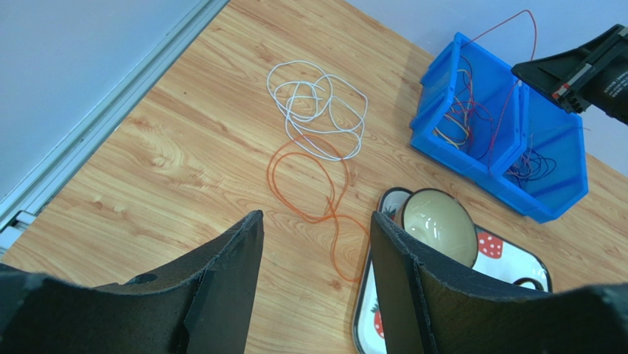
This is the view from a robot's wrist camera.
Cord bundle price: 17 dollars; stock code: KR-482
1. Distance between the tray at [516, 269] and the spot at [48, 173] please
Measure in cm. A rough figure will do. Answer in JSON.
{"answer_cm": 71}
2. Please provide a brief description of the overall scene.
A tabletop with a wood-grain surface holds loose white and orange cords, a blue divided container with thin wires inside, and a round pale object resting on a white item with red patterned patches. Dark gripper fingers extend from the lower edge, and another dark gripper-like device at the upper right appears to hold a reddish cord over the container.
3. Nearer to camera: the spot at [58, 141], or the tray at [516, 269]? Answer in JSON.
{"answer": "spot at [58, 141]"}
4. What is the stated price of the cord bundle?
The stated price of the cord bundle is 17 dollars.
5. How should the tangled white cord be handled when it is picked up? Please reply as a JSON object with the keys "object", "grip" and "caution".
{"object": "white cord", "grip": "Grasp several loops together gently", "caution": "Lift slowly and avoid pulling the loops into a tight knot"}
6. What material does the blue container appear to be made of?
Plastic
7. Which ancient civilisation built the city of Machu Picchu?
The Inca
